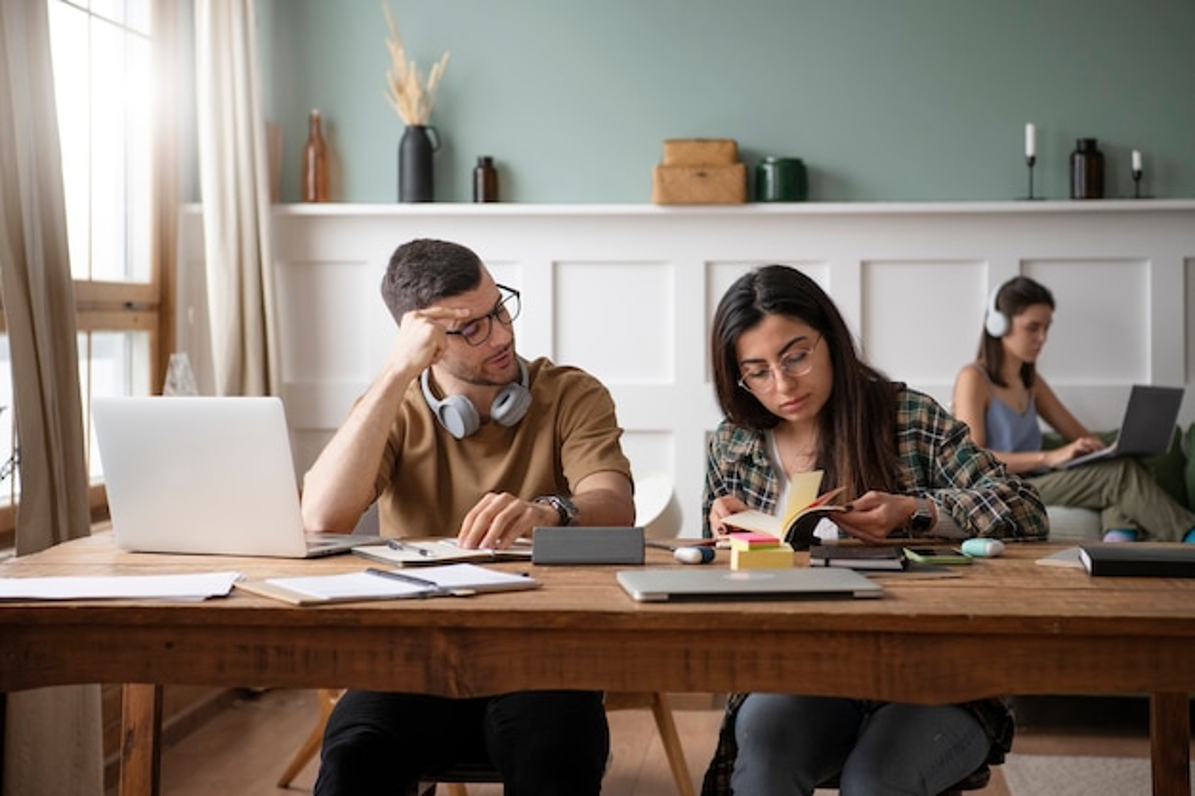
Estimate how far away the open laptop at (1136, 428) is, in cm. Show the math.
Opposite edges: (1060, 468), (1183, 390)
True size across the line of sight ≈ 40.7 cm
Size in the image = √((1183 - 1060)² + (468 - 390)²) = 146 px
Focal length ≈ 1480 px
Distance from the camera = focal length · true size / size in the image = 1480 · 40.7 / 146 = 412.6 cm
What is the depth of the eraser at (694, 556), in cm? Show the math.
Opposite edges: (673, 555), (716, 554)
True size across the line of sight ≈ 6.2 cm
Size in the image = √((716 - 673)² + (555 - 554)²) = 43 px
Distance from the camera = focal length · true size / size in the image = 1480 · 6.2 / 43 = 213.4 cm
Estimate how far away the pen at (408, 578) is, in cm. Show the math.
Opposite edges: (366, 569), (442, 589)
True size across the line of sight ≈ 10.4 cm
Size in the image = √((442 - 366)² + (589 - 569)²) = 79 px
Distance from the camera = focal length · true size / size in the image = 1480 · 10.4 / 79 = 194.8 cm
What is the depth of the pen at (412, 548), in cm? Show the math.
Opposite edges: (387, 543), (432, 552)
True size across the line of sight ≈ 7.1 cm
Size in the image = √((432 - 387)² + (552 - 543)²) = 46 px
Distance from the camera = focal length · true size / size in the image = 1480 · 7.1 / 46 = 228.4 cm
